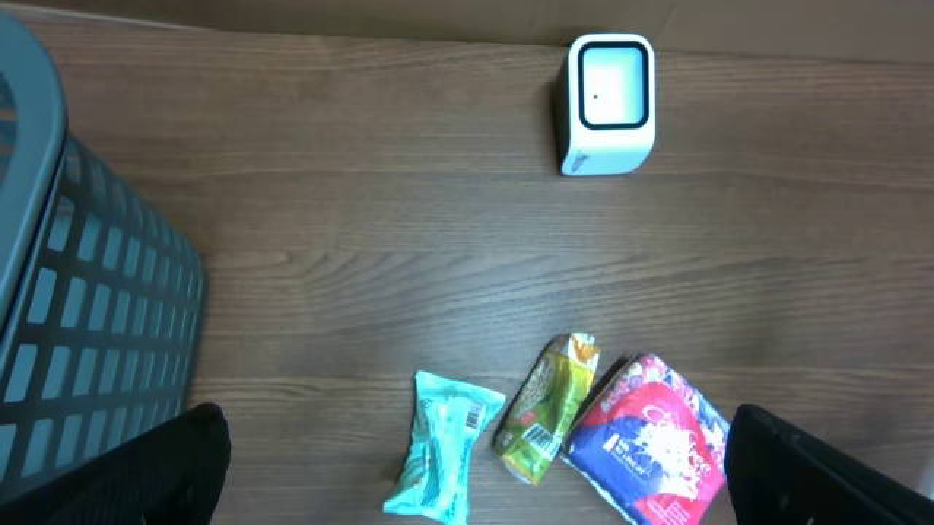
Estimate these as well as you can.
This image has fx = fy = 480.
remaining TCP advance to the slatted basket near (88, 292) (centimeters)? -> 15.7
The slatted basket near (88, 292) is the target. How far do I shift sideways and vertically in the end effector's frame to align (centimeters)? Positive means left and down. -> 21.4, 5.7
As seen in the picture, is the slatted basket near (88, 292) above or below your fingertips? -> above
